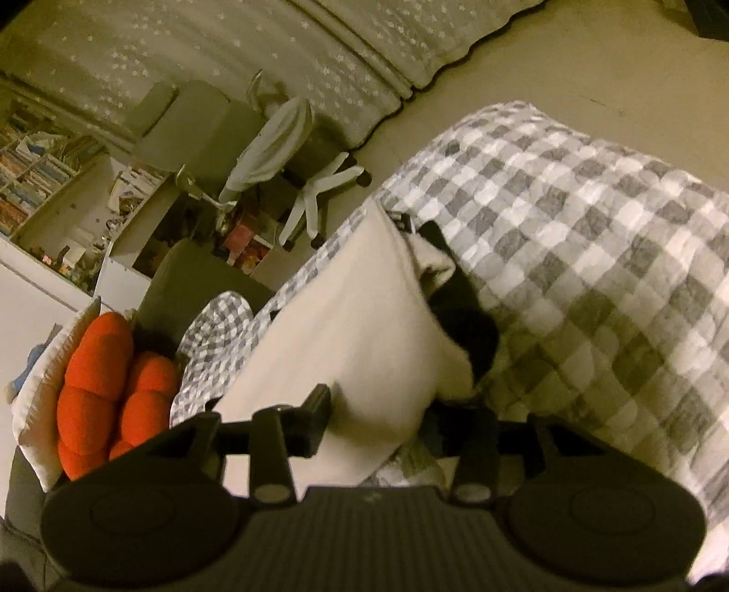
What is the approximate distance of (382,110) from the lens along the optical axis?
1525 mm

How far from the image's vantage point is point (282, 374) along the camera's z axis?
0.709ft

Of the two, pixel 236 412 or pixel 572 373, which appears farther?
pixel 236 412

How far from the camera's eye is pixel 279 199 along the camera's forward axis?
1.893 meters

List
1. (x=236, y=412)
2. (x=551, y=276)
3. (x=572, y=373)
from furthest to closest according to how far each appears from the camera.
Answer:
(x=236, y=412)
(x=551, y=276)
(x=572, y=373)

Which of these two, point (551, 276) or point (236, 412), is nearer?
point (551, 276)

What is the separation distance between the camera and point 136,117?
1.161 meters

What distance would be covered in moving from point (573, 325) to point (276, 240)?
1900mm

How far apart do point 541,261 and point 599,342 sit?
0.054 m

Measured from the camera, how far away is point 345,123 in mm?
1545

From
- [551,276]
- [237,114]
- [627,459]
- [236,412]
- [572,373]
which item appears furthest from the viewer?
[237,114]

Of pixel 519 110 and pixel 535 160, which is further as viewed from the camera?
pixel 519 110

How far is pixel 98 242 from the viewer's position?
130.2 centimetres

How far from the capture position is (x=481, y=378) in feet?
0.487

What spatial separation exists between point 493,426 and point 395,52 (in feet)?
5.742

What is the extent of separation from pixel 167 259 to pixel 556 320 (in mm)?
733

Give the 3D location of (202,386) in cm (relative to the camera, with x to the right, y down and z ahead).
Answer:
(-24.5, 10.4, 43.8)

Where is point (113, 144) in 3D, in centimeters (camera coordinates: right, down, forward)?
(-156.2, -102.7, 140.1)

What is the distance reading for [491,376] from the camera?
0.146 meters

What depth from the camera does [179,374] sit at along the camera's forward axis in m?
0.622

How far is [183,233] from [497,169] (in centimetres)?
189.6

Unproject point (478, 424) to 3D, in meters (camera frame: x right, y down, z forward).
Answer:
(0.028, 0.029, 0.085)

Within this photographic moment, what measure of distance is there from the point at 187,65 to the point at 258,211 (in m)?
0.988
